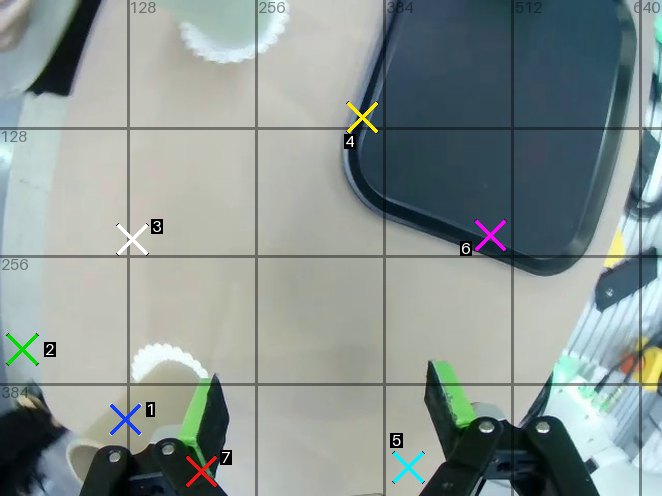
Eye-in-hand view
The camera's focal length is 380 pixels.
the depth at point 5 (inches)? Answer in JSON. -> {"estimate_in": 15.3}
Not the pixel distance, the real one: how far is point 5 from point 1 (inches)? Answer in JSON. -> {"estimate_in": 12.5}
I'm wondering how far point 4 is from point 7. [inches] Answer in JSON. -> {"estimate_in": 11.1}
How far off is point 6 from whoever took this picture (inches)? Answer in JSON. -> {"estimate_in": 12.6}
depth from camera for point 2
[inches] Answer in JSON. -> {"estimate_in": 54.2}
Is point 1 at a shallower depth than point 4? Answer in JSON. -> {"estimate": true}
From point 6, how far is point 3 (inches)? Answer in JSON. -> {"estimate_in": 13.2}
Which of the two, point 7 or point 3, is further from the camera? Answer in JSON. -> {"estimate": "point 3"}
